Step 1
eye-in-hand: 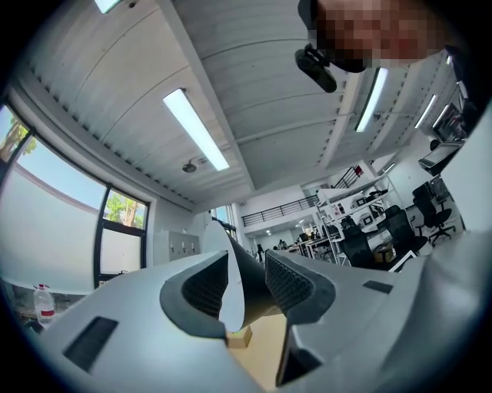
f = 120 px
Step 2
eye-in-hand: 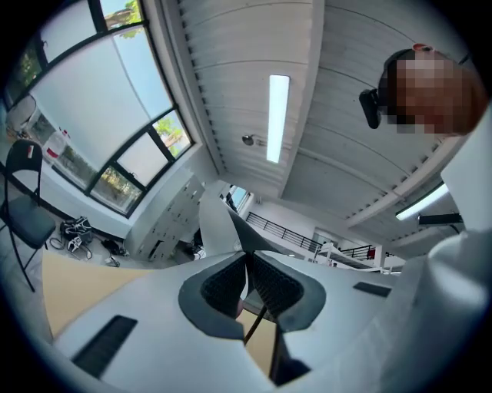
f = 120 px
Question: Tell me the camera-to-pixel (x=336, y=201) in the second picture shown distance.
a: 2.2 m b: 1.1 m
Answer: a

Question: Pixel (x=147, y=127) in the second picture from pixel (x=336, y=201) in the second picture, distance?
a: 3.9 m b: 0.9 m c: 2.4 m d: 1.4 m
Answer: a

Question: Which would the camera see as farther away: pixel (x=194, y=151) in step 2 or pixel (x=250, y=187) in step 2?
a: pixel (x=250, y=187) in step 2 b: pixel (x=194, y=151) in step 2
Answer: a

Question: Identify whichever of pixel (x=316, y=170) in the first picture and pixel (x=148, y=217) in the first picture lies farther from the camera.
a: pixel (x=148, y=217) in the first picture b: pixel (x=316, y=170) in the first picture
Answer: b

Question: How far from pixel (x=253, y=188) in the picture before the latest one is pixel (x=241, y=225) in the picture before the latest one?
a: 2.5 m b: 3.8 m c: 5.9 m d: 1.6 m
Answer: a

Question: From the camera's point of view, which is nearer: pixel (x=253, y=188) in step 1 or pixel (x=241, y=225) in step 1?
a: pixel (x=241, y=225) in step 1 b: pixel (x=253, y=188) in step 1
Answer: b

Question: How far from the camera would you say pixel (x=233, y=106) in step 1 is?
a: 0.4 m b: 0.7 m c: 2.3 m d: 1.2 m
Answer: d

